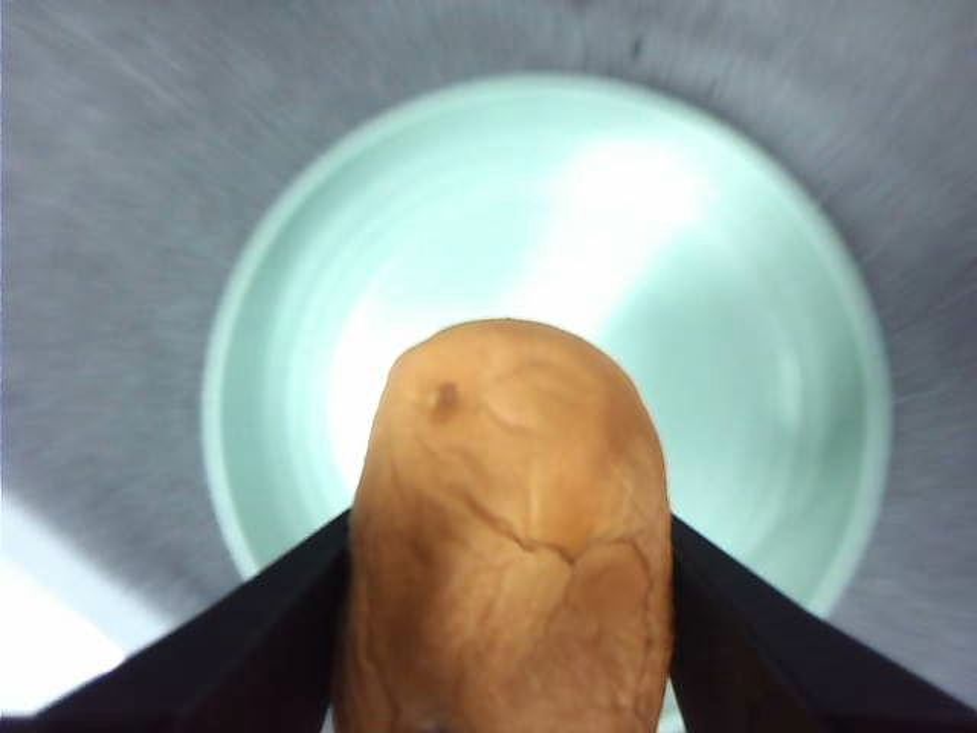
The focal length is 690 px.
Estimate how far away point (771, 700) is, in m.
0.072
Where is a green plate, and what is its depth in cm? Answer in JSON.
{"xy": [591, 206], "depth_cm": 22.2}
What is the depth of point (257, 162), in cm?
23.5
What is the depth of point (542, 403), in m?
0.090
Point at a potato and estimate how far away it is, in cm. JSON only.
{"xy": [510, 602], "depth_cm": 8.2}
